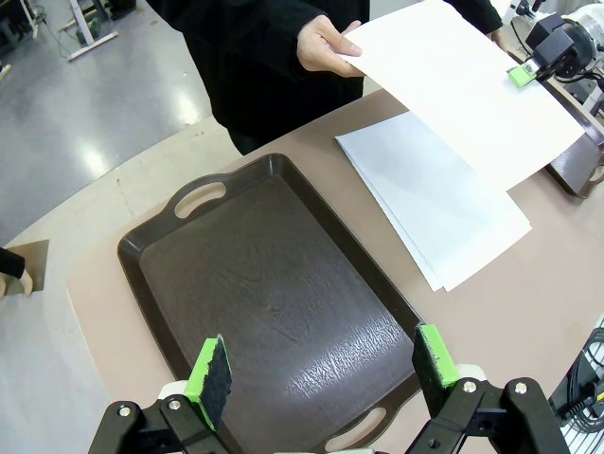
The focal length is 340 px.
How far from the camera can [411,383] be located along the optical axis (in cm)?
38.0

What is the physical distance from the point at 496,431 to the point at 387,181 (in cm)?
46.7

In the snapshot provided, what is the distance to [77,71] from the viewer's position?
6.636 ft

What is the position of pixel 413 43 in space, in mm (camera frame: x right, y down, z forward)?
(141, -233, 377)

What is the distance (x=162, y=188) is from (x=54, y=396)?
111.3 centimetres

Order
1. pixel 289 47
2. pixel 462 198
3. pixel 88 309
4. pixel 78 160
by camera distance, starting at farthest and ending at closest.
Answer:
pixel 78 160 > pixel 462 198 > pixel 88 309 > pixel 289 47

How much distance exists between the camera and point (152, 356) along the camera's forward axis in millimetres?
406

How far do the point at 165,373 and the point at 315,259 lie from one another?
10.07 inches

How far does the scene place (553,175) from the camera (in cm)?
53.4

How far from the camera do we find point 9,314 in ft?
4.059

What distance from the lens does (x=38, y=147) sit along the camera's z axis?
1.694 metres

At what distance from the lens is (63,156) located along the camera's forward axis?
64.91 inches

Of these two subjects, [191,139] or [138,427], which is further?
[191,139]

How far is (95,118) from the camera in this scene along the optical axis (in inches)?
69.78

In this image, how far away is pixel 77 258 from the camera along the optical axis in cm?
138.3

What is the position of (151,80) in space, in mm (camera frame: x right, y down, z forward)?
(-952, -936, 1902)

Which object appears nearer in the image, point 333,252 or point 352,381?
point 352,381

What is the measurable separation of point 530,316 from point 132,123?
1992 millimetres

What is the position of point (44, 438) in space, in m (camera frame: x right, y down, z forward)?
(-1.152, 0.934, 0.990)

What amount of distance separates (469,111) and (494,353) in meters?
0.322

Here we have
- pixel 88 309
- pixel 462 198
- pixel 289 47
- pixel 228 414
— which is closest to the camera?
pixel 228 414

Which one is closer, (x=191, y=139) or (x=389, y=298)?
(x=389, y=298)

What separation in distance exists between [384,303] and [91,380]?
1326 millimetres
